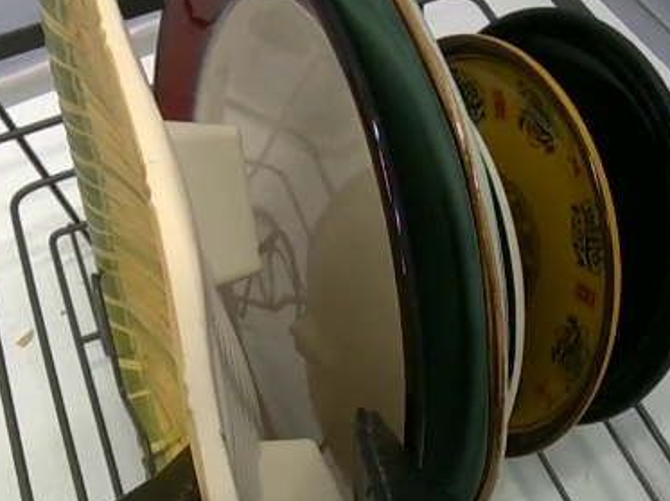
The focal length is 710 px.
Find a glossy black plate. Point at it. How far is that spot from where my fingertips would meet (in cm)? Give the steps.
Where the fingertips would meet: pixel (300, 433), depth ≈ 14.9 cm
Glossy black plate: pixel (658, 210), depth ≈ 21.0 cm
Ahead = object depth − fingertip depth = 21.0 − 14.9 = 6.1 cm
Right of the fingertips ≈ 10.4 cm
Down from the fingertips ≈ -5.8 cm
Total distance = √(ahead² + right² + down²) = √(6.1² + 10.4² + (-5.8)²) = 13.4 cm
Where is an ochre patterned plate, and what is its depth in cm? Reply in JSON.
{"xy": [559, 255], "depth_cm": 22.3}
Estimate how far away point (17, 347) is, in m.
0.337
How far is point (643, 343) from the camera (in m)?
0.221
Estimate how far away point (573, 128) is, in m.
0.210
